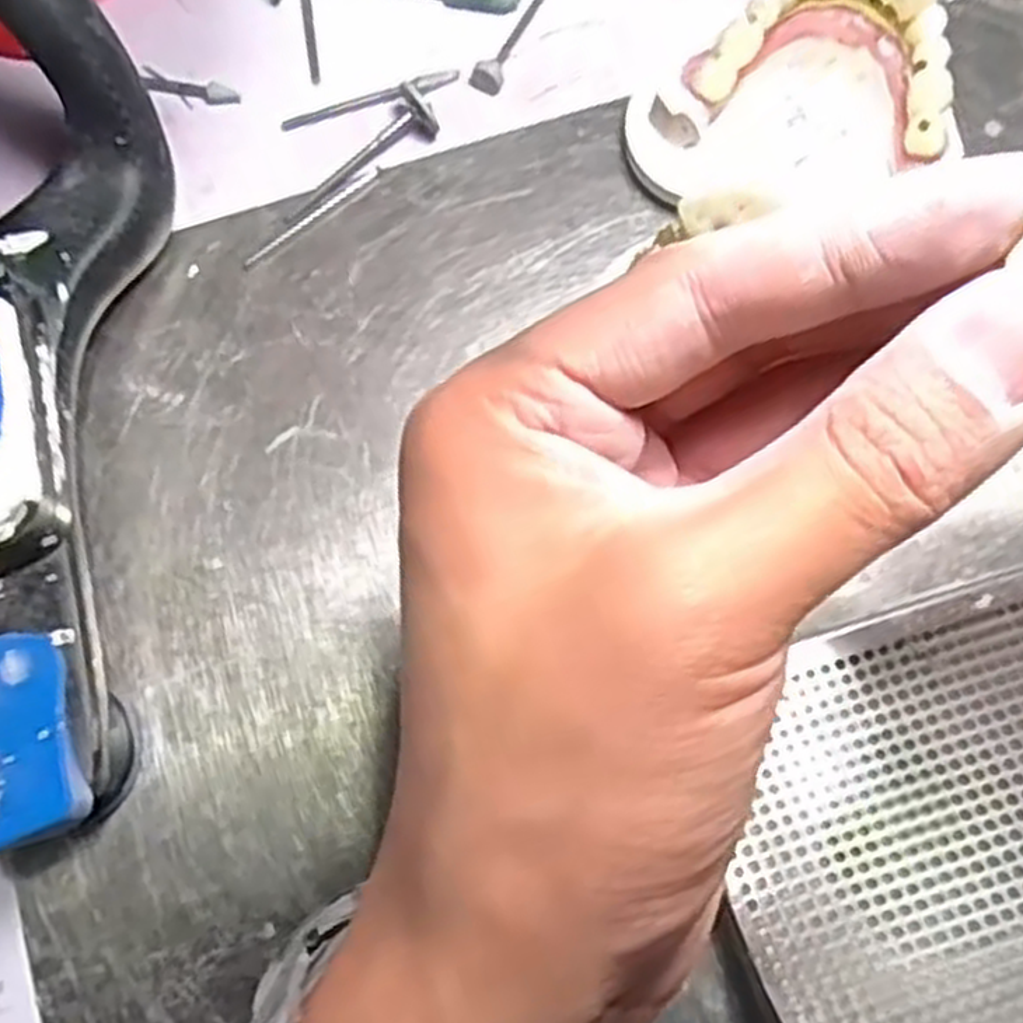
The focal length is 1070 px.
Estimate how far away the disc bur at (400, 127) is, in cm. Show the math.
Edges: (286, 129), (447, 77)
Actual size ≈ 4.4 cm
Size in the image = √((447 − 286)² + (129 − 77)²) = 169 px
Distance from the camera = focal length × actual size / size in the image = 1070 × 4.4 / 169 = 27.9 cm
